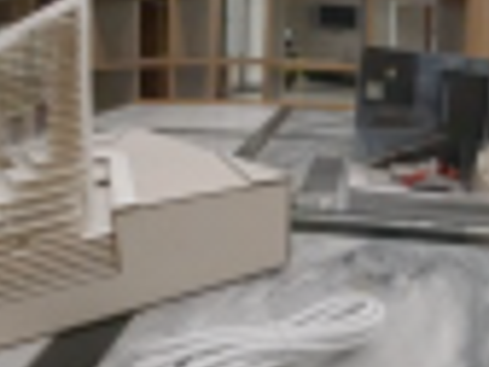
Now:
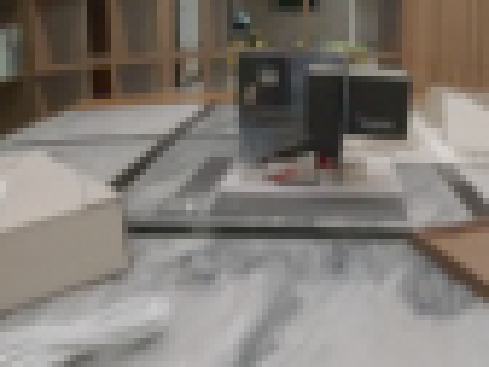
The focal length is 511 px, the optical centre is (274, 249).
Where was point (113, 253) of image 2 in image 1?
[275, 243]
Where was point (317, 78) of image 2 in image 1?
[461, 77]
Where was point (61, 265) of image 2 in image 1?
[214, 253]
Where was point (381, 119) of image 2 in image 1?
out of view
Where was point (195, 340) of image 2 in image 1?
[405, 350]
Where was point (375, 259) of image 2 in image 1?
out of view
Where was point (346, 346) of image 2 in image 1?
out of view
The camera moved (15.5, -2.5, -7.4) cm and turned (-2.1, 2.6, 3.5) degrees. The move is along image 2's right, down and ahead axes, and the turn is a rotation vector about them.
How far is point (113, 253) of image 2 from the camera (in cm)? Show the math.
Match in image 1: (275, 243)
Lens distortion: too large to triangulate
Depth by eye: about 54.4 cm
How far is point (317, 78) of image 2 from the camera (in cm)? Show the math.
Match in image 1: (461, 77)
Lens distortion: too large to triangulate
Depth by eye: about 72.0 cm
